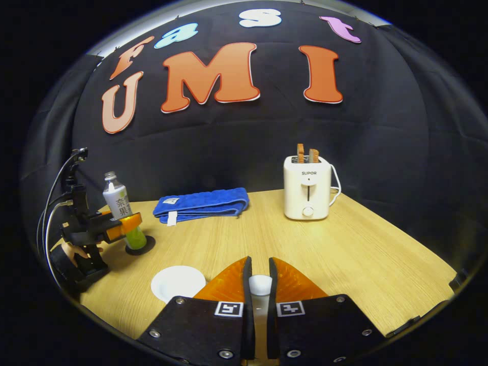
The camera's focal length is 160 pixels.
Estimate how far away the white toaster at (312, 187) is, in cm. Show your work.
True size ≈ 12.4 cm
Opposite edges: (284, 187), (330, 187)
Size in pixels = 330 − 284 = 46 px
Distance = focal length × true size ÷ size in pixels = 160 × 12.4 ÷ 46 = 43.1 cm
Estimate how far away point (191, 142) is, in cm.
58.8
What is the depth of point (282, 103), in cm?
53.9
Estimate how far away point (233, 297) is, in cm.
7.8
